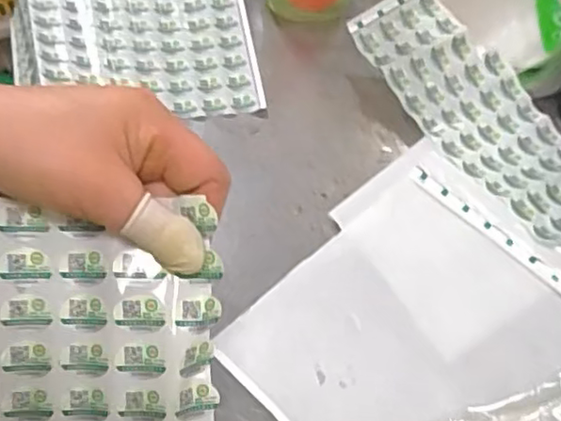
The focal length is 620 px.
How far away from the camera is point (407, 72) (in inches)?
22.67

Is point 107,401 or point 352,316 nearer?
point 107,401

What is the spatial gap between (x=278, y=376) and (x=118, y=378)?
166 millimetres

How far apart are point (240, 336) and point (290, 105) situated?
0.742 ft

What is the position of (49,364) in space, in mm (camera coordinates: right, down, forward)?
(-106, 70, 270)

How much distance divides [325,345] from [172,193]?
0.203 meters

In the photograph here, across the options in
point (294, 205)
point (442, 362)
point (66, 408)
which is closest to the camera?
point (66, 408)

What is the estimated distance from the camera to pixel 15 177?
24.8cm

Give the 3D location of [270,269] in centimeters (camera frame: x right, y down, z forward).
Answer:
(-0.9, 4.6, 46.1)

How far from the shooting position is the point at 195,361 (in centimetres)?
27.1

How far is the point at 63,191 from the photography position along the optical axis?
249 millimetres

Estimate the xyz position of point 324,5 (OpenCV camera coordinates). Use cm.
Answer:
(3.8, -18.7, 62.3)

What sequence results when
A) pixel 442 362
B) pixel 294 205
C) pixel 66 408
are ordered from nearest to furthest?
pixel 66 408 → pixel 442 362 → pixel 294 205

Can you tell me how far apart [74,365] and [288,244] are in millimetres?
235

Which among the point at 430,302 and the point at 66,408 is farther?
the point at 430,302

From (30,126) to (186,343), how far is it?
11.0 centimetres

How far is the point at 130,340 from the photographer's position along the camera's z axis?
0.884ft

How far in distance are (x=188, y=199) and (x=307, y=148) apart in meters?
0.278

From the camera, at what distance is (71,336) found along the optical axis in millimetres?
272

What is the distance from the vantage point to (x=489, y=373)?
436 mm

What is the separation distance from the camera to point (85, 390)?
0.887 feet

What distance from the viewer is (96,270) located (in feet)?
0.896
